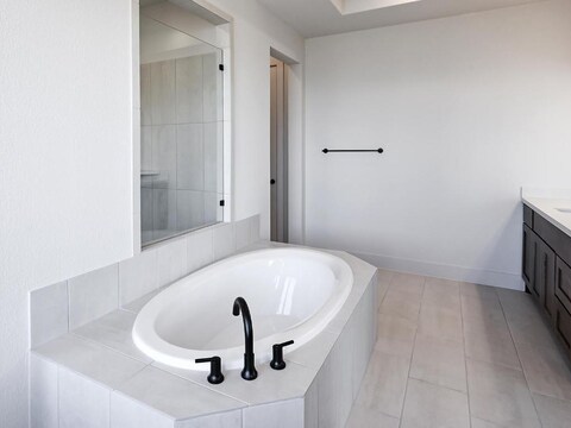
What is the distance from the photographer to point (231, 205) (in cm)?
263

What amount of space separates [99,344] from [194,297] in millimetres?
610

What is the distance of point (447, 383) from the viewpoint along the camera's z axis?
6.60 ft

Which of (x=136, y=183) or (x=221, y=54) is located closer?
(x=136, y=183)

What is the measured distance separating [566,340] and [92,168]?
246 centimetres

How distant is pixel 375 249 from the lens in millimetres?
3906

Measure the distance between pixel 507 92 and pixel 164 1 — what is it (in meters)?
2.72

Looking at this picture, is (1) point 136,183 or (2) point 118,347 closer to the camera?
(2) point 118,347

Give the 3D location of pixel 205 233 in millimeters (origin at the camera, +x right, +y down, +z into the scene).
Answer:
(-493, 120, 2358)

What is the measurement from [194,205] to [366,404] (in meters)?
1.50

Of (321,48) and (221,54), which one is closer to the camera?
(221,54)

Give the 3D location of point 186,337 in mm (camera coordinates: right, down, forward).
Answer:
(-477, 590, 1843)

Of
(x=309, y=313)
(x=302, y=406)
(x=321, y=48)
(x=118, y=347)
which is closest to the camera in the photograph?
(x=302, y=406)

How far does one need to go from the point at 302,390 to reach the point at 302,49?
3.53 metres

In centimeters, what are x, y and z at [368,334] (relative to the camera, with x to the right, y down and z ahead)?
(45, 66, 215)

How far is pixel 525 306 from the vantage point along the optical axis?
9.96 ft

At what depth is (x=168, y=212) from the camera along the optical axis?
225 centimetres

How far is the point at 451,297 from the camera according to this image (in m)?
3.19

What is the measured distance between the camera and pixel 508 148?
10.8ft

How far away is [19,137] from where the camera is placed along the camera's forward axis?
4.14ft

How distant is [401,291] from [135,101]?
254cm

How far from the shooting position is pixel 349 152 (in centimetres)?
392

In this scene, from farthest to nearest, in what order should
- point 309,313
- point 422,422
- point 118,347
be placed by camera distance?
1. point 309,313
2. point 422,422
3. point 118,347
